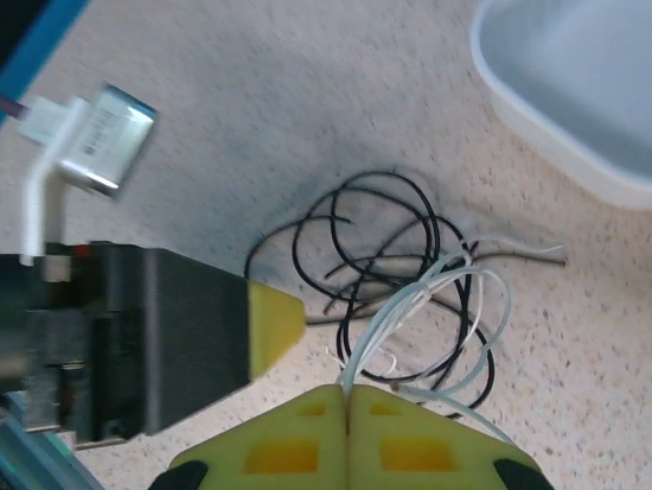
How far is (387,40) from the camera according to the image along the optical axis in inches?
13.89

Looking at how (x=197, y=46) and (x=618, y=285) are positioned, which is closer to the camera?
(x=618, y=285)

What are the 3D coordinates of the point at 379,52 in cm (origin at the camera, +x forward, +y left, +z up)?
(35.2, -4.1, 14.7)

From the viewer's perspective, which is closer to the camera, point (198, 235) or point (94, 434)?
point (94, 434)

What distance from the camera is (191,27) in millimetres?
426

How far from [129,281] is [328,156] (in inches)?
8.54

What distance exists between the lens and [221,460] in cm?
6.5

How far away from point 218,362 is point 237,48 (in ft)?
1.066

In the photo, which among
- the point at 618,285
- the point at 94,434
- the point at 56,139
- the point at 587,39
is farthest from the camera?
the point at 587,39

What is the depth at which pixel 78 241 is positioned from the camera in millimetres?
397

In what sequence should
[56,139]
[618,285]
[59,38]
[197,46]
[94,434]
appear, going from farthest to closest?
1. [59,38]
2. [197,46]
3. [618,285]
4. [56,139]
5. [94,434]

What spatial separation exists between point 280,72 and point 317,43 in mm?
38

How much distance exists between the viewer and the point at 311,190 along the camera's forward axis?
339 millimetres

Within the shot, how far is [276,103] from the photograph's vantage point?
37.0 cm

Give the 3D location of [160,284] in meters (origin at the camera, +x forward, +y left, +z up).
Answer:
(0.147, 0.052, -0.012)

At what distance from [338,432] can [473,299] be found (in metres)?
0.228

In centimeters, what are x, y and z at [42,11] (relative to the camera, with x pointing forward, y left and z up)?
(52.3, 31.8, 26.2)

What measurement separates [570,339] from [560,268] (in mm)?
42

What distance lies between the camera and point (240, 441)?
7.0 centimetres

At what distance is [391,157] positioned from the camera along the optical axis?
32.5 centimetres

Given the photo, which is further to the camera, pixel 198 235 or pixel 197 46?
pixel 197 46

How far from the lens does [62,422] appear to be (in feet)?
0.518

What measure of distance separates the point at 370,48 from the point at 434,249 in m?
0.171
